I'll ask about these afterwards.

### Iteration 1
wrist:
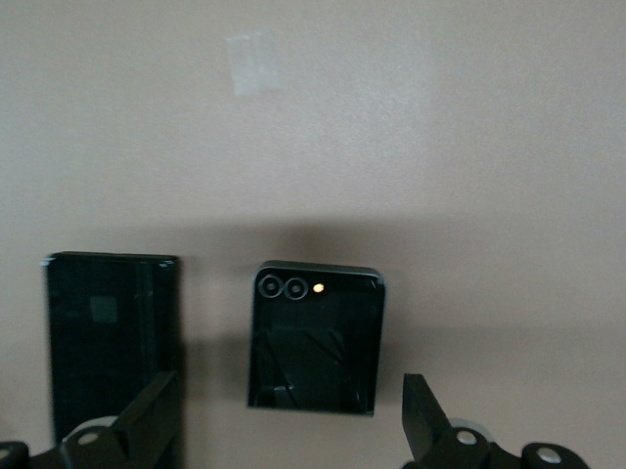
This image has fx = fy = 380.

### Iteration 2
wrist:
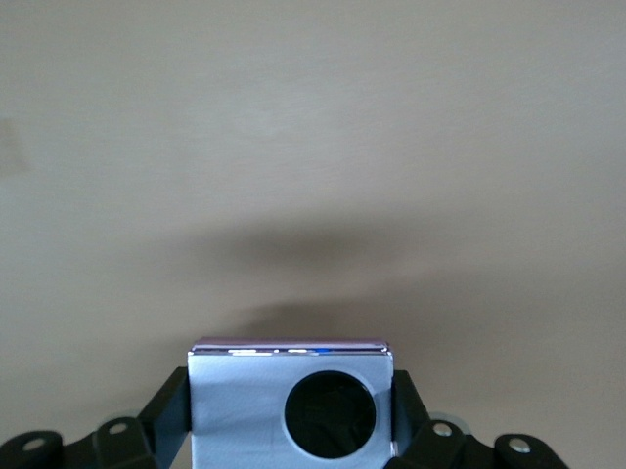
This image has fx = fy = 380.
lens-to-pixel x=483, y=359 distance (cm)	24.5
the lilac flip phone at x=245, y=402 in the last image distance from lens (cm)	13.6
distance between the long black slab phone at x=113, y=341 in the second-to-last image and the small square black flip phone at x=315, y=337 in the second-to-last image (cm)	11.3
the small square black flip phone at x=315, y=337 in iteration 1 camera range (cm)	20.2
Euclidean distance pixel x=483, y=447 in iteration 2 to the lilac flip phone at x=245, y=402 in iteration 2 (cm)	7.9
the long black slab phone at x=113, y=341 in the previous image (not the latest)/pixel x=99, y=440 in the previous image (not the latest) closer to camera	pixel x=99, y=440 in the previous image (not the latest)
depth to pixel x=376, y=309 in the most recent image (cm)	23.6
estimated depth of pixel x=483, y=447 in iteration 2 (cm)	10.7
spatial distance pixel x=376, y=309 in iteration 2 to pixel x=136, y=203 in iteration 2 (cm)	15.6
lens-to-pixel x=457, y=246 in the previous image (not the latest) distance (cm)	21.2
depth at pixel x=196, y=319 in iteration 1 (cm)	22.0
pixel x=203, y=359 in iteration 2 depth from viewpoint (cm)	13.6
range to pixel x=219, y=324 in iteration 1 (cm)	22.0
